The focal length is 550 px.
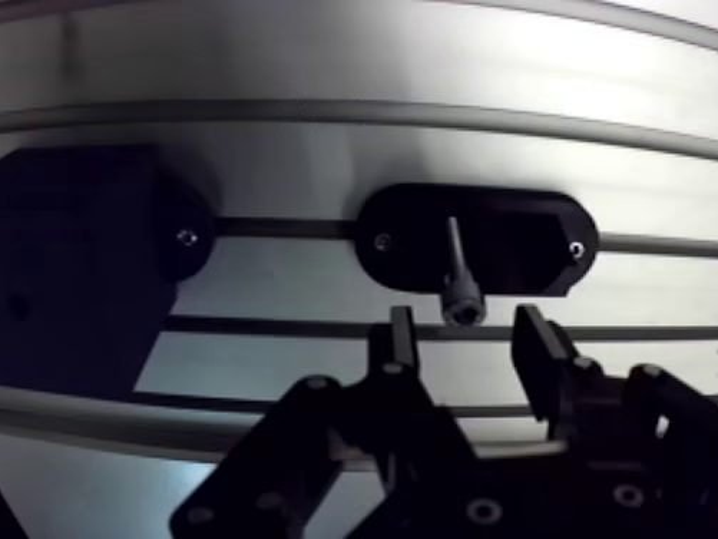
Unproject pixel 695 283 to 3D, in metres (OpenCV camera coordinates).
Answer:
(0.170, 0.007, 0.241)

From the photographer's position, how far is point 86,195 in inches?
6.34

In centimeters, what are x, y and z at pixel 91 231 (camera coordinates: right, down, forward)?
(-8.3, -1.2, 15.6)

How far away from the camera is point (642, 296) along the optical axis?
244mm

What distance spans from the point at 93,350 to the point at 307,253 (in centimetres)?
9.9

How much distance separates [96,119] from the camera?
20.7 cm

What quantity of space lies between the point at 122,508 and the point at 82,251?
0.735 ft

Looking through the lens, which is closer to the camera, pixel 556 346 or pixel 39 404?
pixel 556 346

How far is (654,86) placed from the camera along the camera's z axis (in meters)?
0.197

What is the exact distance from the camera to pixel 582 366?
0.133 meters

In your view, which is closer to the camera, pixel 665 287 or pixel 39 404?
pixel 665 287

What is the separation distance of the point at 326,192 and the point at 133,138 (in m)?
0.084

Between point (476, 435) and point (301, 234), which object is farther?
point (476, 435)

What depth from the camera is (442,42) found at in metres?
0.192

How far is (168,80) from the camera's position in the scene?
0.648 feet

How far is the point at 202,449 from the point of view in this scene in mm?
281

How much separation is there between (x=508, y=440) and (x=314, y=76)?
0.214m
